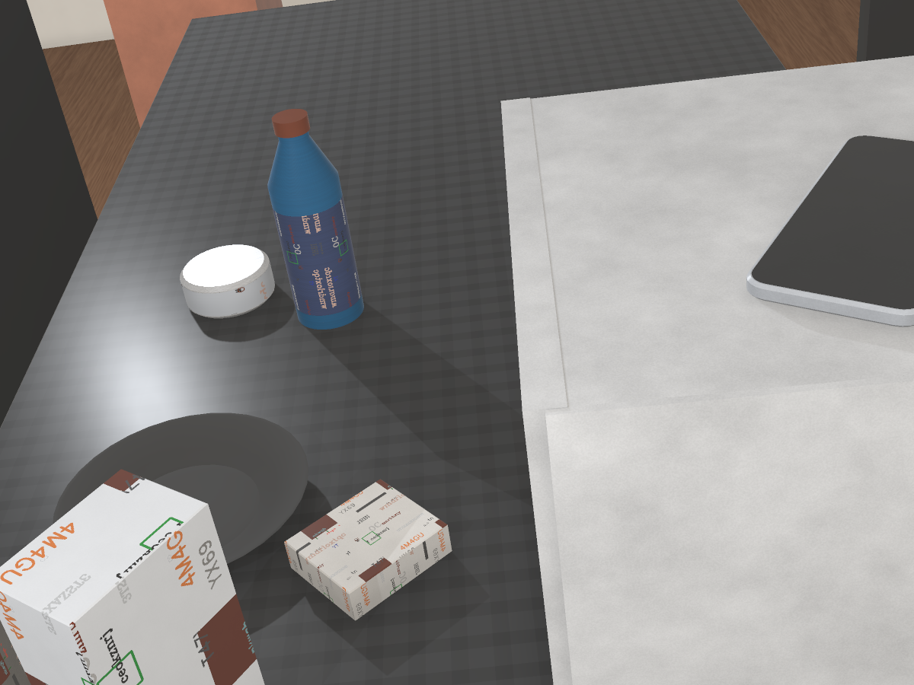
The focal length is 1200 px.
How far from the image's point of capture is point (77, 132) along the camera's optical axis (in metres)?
3.22

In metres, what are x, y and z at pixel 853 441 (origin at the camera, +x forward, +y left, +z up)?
(0.460, -0.152, -0.038)

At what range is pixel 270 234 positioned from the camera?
124.4 centimetres

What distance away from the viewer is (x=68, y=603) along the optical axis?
1.824ft

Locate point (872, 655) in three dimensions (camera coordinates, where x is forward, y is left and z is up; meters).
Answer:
(0.527, -0.182, -0.138)

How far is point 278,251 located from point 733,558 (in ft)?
2.61

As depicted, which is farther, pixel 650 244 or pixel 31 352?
pixel 31 352

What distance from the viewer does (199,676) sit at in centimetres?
63.0

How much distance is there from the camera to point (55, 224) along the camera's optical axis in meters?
1.88

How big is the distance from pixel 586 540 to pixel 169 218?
0.92m

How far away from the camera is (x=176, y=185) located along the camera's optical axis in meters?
1.37

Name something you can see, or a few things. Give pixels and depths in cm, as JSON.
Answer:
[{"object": "bottle", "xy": [313, 227], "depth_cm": 102.1}]

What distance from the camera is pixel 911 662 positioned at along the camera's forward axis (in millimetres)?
529

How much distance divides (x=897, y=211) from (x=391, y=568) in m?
0.40

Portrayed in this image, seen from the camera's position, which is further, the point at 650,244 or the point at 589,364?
the point at 650,244

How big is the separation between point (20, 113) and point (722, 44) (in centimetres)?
102.7

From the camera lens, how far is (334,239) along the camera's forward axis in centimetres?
103.6

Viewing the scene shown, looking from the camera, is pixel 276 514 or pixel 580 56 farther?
pixel 580 56
